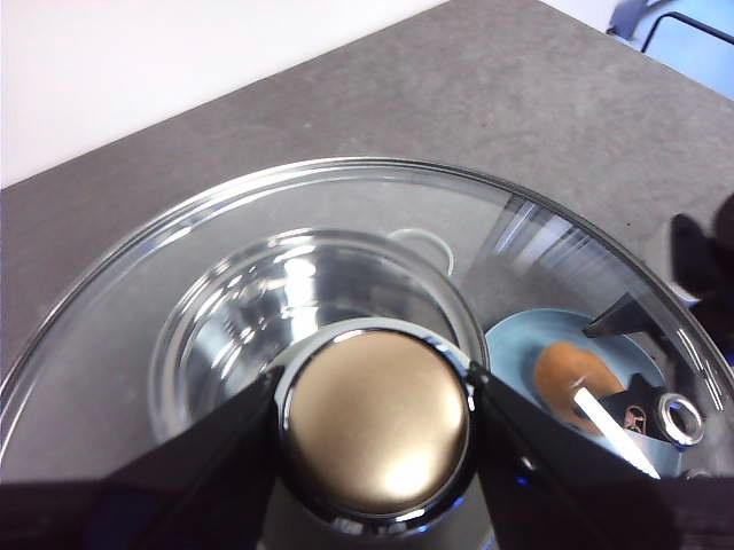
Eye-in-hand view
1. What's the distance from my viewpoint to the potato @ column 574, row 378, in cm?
The camera is 45.9 cm from the potato @ column 574, row 378.
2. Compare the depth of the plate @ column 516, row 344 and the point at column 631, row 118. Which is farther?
The point at column 631, row 118 is deeper.
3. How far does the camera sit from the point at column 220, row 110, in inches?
Roughly 30.5 in from the viewpoint.
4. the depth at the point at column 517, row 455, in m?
I'd estimate 0.092 m.
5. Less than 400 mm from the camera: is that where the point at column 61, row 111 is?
no
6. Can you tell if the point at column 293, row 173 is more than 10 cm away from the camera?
yes
